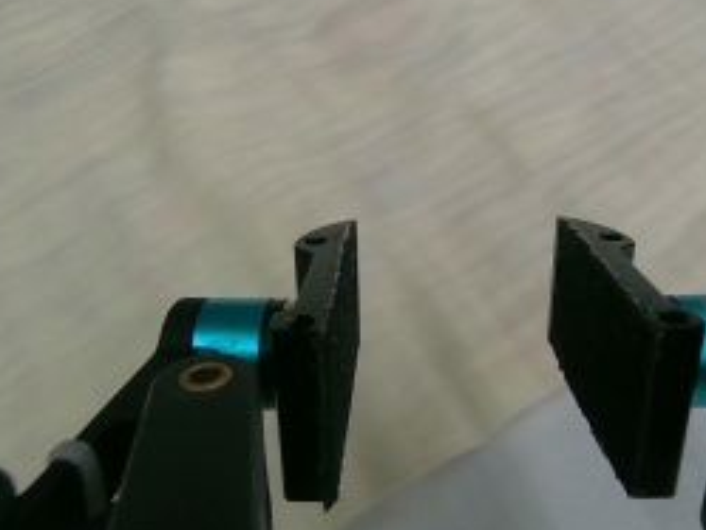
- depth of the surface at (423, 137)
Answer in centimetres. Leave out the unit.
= 18.4
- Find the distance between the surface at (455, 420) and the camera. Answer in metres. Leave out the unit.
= 0.145
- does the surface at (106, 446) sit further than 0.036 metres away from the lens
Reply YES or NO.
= YES
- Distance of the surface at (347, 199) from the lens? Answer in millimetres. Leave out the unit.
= 177
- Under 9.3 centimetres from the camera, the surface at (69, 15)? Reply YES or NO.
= NO
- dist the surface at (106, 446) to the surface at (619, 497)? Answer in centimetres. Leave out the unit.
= 11.0
